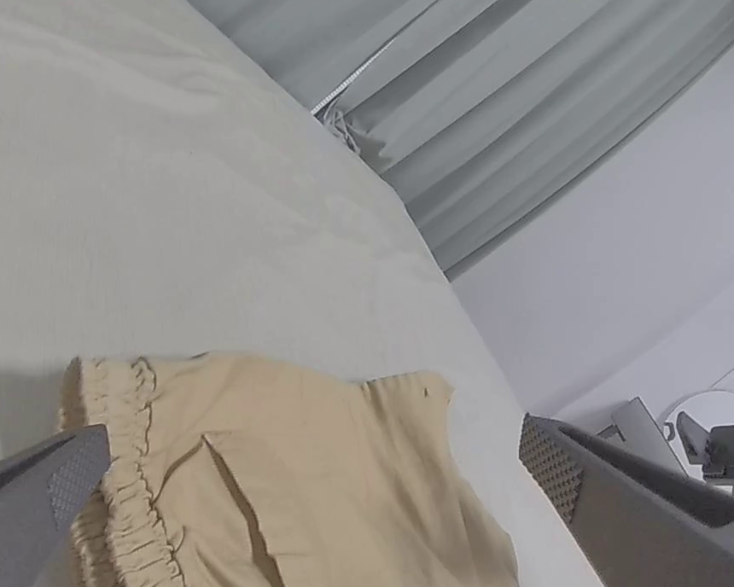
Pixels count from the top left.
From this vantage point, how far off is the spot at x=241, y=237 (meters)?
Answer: 0.415
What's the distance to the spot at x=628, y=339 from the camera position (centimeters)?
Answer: 204.8
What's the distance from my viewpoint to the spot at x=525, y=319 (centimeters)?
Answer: 218.5
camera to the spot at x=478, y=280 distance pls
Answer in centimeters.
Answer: 229.5
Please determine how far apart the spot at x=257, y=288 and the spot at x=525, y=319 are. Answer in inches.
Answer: 79.0
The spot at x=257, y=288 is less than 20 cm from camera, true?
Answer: no
